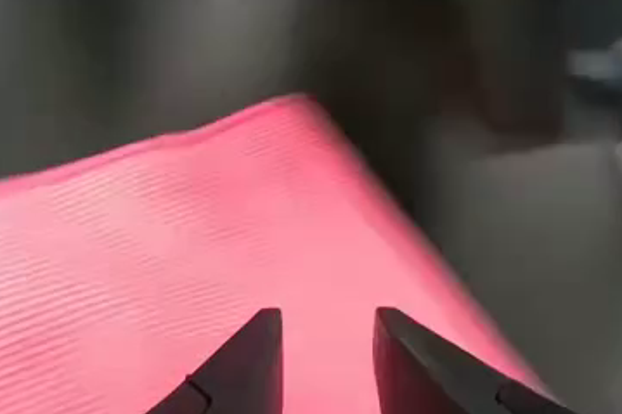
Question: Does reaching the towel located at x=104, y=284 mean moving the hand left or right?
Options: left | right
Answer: left

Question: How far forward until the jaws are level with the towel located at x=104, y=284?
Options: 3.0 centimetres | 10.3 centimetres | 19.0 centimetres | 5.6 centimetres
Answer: 5.6 centimetres

